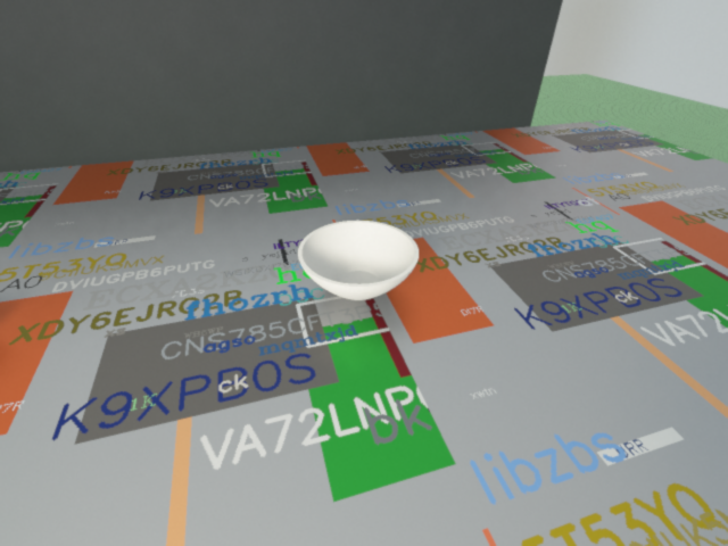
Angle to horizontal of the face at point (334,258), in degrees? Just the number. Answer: 47
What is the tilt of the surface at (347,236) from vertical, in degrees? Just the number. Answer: 32
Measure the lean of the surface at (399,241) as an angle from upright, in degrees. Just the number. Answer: 26
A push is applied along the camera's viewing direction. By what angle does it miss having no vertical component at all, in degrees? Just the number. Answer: 36
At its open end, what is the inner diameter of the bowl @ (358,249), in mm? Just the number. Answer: 77
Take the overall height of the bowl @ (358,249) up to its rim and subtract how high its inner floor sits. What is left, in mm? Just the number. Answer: 30
